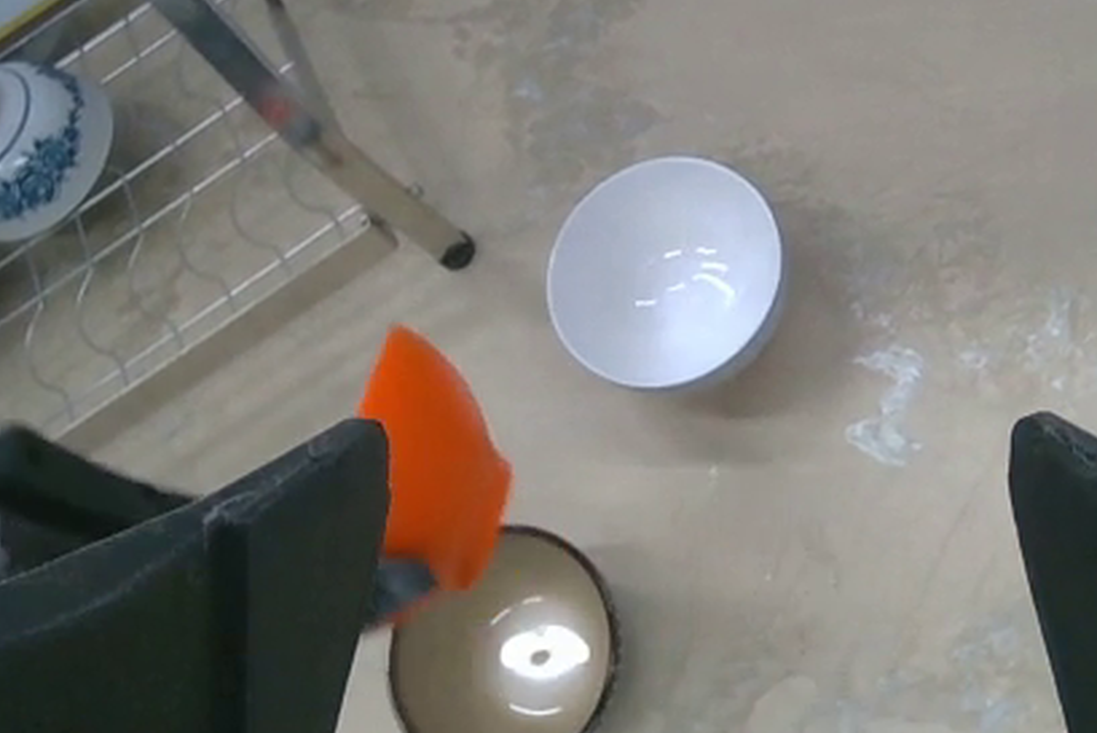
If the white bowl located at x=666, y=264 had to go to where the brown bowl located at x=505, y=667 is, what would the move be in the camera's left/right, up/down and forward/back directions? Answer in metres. left 0.080, then down 0.201, then back 0.012
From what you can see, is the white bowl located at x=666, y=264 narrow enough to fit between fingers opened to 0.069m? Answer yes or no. no
